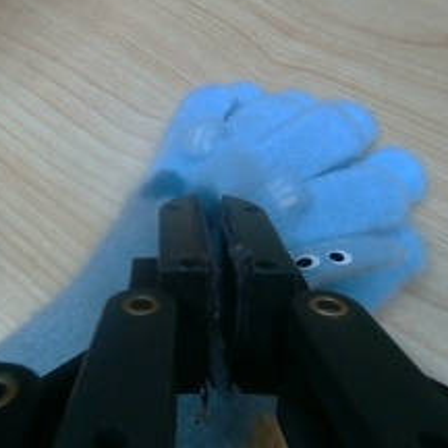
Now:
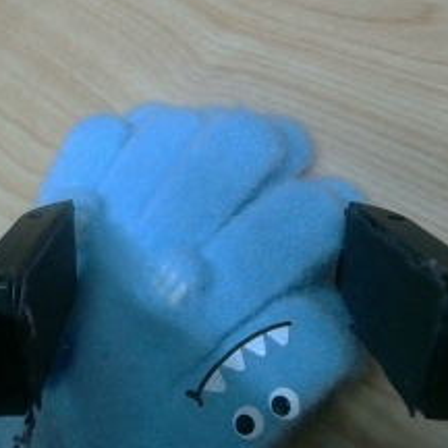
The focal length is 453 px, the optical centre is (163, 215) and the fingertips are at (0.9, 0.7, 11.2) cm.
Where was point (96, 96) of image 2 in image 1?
[183, 79]
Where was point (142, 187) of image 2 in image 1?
[259, 130]
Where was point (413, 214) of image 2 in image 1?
[444, 180]
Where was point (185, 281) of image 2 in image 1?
[295, 195]
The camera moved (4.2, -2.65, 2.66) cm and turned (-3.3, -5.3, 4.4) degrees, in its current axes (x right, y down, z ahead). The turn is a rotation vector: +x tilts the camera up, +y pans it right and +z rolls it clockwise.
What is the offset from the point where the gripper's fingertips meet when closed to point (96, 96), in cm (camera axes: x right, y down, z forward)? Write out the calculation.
Same point in image 1: (183, 79)
Lens distortion: small
Corrected for the turn = (183, 79) rotated by (3.3, 5.3, -4.4) degrees = (214, 46)
Disparity in x = 214 - 96 = 118 px
Pixels from centre = 214 - 163 = 51 px
Depth = (focal length * move right - pixels from centre * move ahead) / disparity = (453 * 4.2 - 51 * 2.66) / 118 = (1902.6 - 135.66) / 118 = 1766.94 / 118 = 15.0 cm
Right of the camera = (x - centre x) * depth / focal length = (96 - 163) * 15.0 / 453 = -2.2 cm
Down from the camera = (y - centre y) * depth / focal length = (96 - 215) * 15.0 / 453 = -3.9 cm
From the fingertips = (right, down, depth) - fingertips = (-2.2, -3.9, 15.0) - (0.9, 0.7, 11.2) = (-3.1, -4.6, 3.8) cm
Is that point where the fingertips would close? no
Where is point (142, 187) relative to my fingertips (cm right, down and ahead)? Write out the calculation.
Same point in image 1: (259, 130)
Lens distortion: small
Corrected for the turn = (259, 130) rotated by (3.3, 5.3, -4.4) degrees = (297, 91)
Disparity in x = 297 - 142 = 155 px
Pixels from centre = 297 - 163 = 134 px
Depth = (focal length * move right - pixels from centre * move ahead) / disparity = (453 * 4.2 - 134 * 2.66) / 155 = (1902.6 - 356.44) / 155 = 1546.16 / 155 = 10.0 cm
Right of the camera = (x - centre x) * depth / focal length = (142 - 163) * 10.0 / 453 = -0.5 cm
Down from the camera = (y - centre y) * depth / focal length = (187 - 215) * 10.0 / 453 = -0.6 cm
From the fingertips = (right, down, depth) - fingertips = (-0.5, -0.6, 10.0) - (0.9, 0.7, 11.2) = (-1.4, -1.3, -1.2) cm
Is that point where the fingertips would close? maybe
